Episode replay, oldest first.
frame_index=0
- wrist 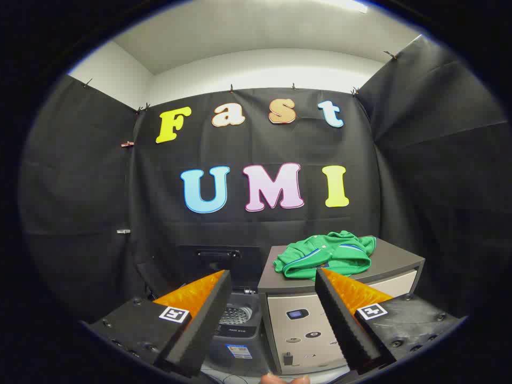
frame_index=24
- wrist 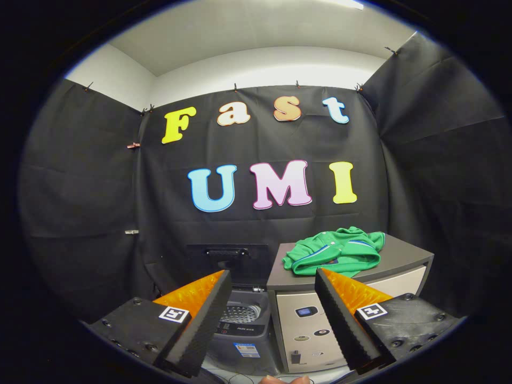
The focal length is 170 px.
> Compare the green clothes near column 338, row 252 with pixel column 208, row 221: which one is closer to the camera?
The green clothes near column 338, row 252
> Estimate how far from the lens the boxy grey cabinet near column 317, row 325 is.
~27.0 cm
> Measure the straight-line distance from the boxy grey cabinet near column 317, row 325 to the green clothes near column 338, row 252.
~22.0 cm
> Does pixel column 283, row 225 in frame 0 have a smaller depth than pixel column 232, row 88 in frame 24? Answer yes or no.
Yes
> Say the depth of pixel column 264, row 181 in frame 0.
~105.1 cm
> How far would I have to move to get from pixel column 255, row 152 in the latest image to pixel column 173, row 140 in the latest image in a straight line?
~62.5 cm
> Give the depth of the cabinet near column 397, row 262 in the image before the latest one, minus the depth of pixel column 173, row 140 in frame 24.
-86.5 cm
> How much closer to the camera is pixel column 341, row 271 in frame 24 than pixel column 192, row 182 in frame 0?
77.7 cm
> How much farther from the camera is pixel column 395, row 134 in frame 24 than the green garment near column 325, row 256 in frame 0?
40.6 cm
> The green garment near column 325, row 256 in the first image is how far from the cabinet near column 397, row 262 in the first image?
~18.1 cm
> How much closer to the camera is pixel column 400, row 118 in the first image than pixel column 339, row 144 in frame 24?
37.3 cm
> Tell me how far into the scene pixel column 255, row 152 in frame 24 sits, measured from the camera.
~107.3 cm
